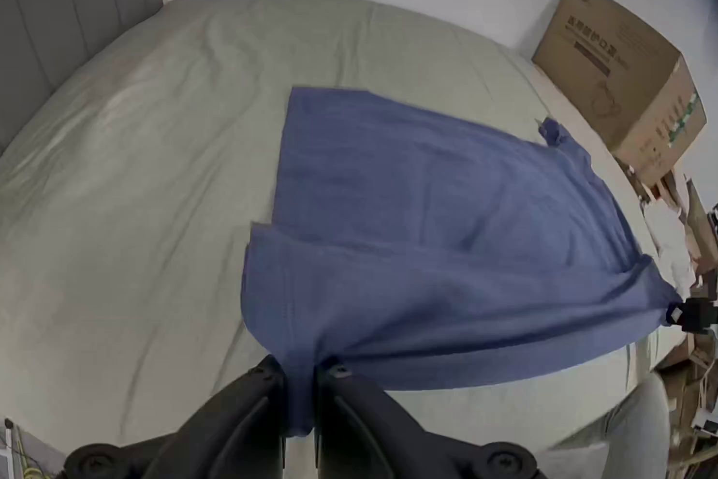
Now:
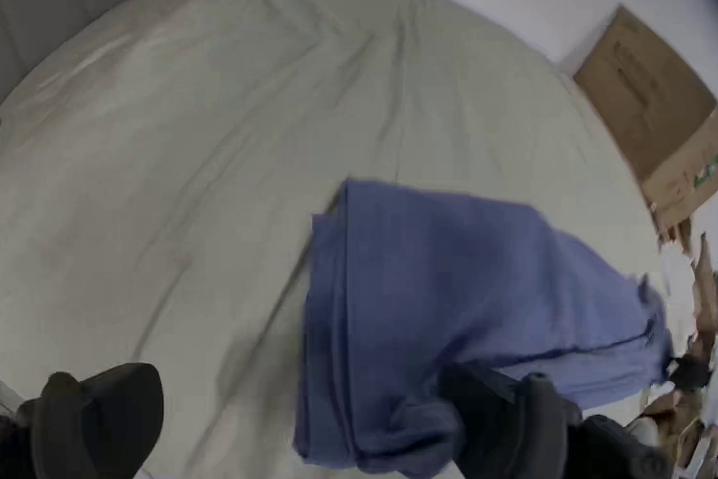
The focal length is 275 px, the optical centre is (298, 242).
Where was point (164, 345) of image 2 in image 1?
[151, 390]
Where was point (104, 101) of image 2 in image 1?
[76, 182]
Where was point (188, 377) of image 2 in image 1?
[172, 412]
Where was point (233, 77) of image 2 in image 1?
[182, 148]
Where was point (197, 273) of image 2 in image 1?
[168, 331]
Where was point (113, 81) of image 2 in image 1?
[81, 160]
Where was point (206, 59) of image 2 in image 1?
[159, 131]
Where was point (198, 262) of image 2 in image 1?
[168, 322]
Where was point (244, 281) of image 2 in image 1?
[205, 334]
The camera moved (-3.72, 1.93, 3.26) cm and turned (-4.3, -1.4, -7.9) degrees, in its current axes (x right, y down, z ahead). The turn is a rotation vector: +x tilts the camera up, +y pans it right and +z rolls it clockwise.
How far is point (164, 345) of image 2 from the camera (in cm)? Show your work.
Match in image 1: (151, 390)
Lens distortion: too large to triangulate
Estimated depth ≈ 13.1 cm
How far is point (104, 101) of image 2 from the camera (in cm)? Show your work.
Match in image 1: (76, 182)
Lens distortion: too large to triangulate
Estimated depth ≈ 19.6 cm
